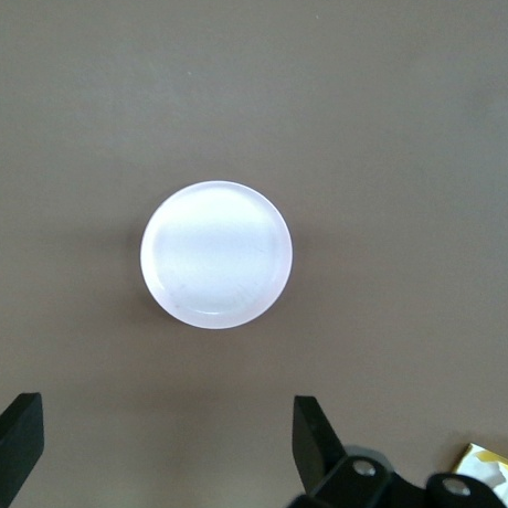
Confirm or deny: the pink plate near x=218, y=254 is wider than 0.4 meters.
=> No
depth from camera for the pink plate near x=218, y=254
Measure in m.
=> 0.536 meters
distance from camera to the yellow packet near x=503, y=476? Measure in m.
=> 0.605 meters
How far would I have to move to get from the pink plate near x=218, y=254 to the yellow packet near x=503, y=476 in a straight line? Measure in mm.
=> 523 millimeters
